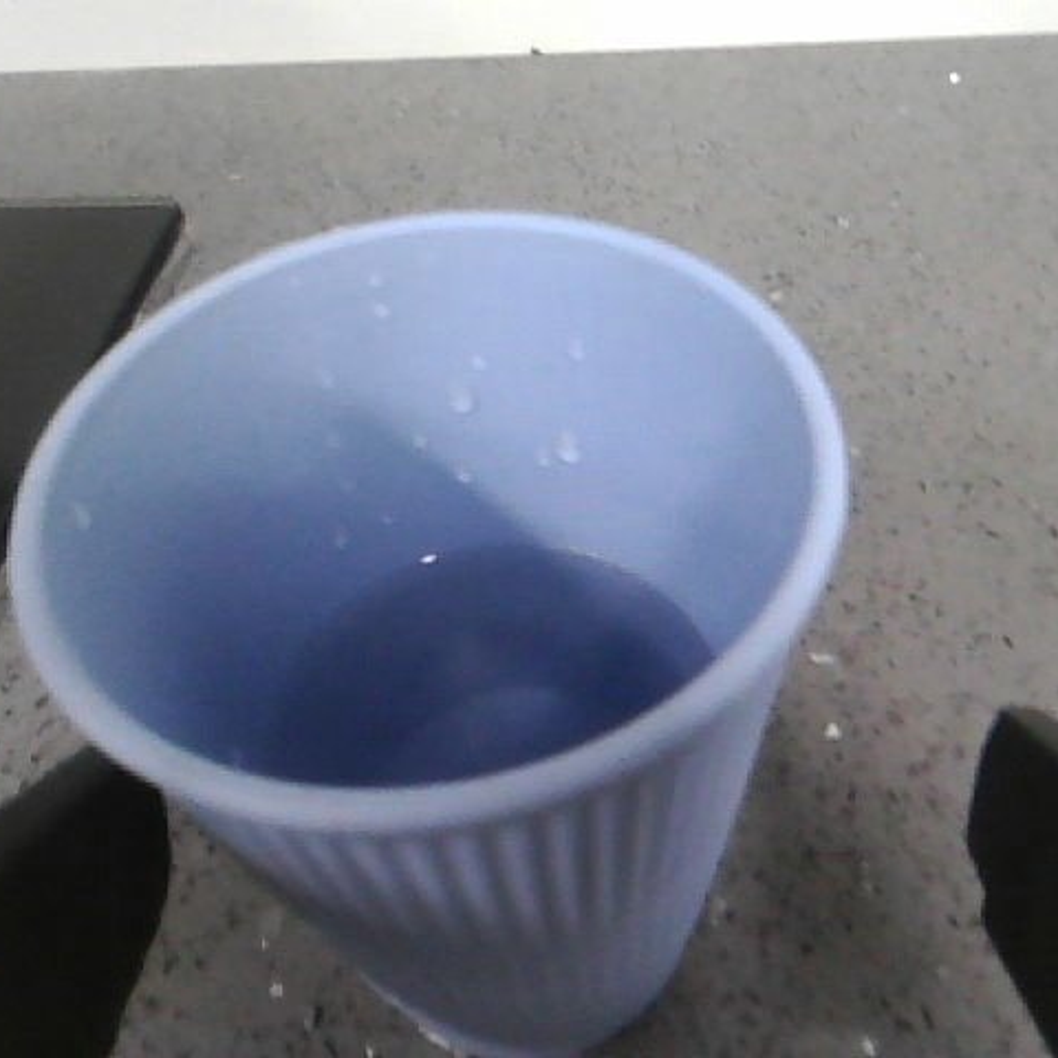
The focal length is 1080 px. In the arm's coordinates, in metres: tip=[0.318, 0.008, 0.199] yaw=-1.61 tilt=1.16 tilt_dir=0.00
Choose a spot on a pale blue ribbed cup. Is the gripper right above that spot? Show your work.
Pale blue ribbed cup: pixel (552, 380)
Spot straight below the gripper: (611, 972)
Gap right in the picture ≈ -0.001 m
Gap up in the picture ≈ 0.059 m
Picture right, in the arm's axes = (cos(yaw), sin(yaw)) = (cos(-1.61), sin(-1.61)) = (-0.039, -0.999)
Picture up, in the arm's axes = (-sin(yaw), cos(yaw)) = (0.999, -0.039)
Move = gap right * picture right + gap up * picture up = -0.001 * (-0.039, -0.999) + 0.059 * (0.999, -0.039) = (0.059, -0.001) m
Target = tip + move = (0.318, 0.008) + (0.059, -0.001) = (0.377, 0.007) m
Distance to move = sqrt(0.059^2 + (-0.001)^2) = 0.059 m
Lined up (within 0.02 m)? 0.059 >= 0.02, so no
